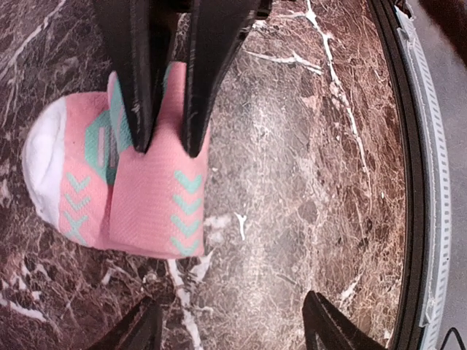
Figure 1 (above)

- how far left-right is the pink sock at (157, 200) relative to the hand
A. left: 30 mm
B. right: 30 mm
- A
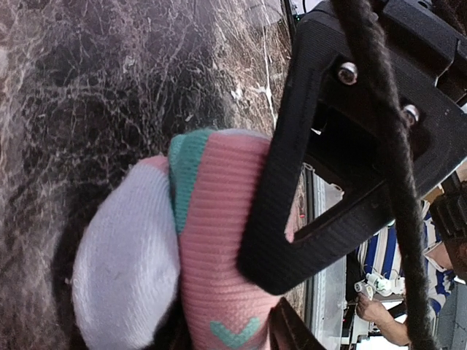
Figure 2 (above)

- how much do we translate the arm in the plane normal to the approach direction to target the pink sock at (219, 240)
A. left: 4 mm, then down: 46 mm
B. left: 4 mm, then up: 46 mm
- B
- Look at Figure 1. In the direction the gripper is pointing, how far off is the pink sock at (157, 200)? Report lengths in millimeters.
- 21 mm
